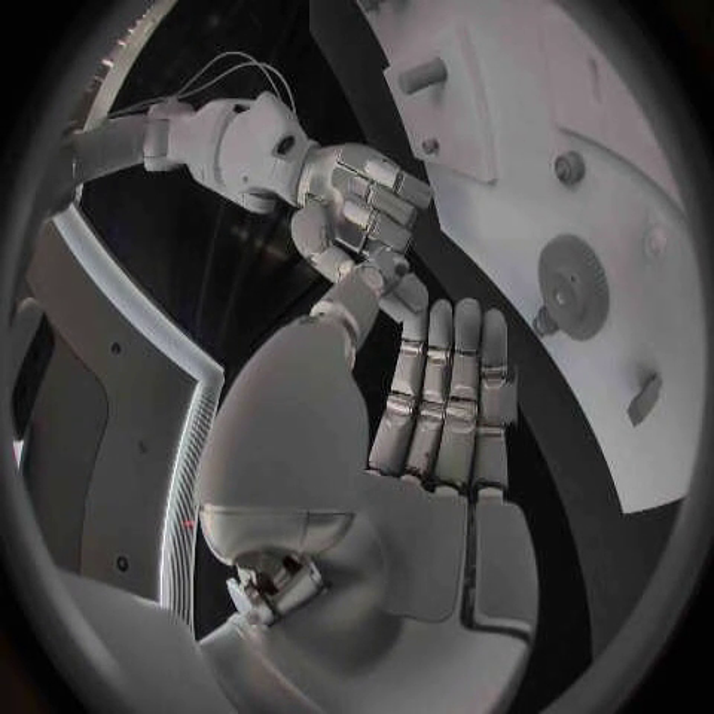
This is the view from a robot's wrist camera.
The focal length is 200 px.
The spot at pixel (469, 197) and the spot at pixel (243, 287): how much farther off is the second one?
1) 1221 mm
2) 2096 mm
1

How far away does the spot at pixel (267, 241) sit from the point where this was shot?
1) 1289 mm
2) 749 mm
1

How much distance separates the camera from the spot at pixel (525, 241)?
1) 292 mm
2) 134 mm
2

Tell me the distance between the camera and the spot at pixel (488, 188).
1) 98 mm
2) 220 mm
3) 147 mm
3

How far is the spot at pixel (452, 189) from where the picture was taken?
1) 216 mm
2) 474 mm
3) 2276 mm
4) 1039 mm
1

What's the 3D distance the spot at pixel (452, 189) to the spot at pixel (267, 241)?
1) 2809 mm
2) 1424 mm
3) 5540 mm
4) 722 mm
2

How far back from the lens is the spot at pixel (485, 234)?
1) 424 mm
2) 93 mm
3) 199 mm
3

